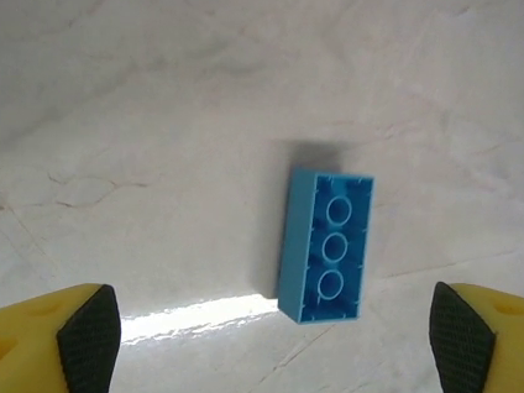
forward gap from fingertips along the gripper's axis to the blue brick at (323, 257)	9cm
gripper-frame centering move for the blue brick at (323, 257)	2cm to the right / 7cm down
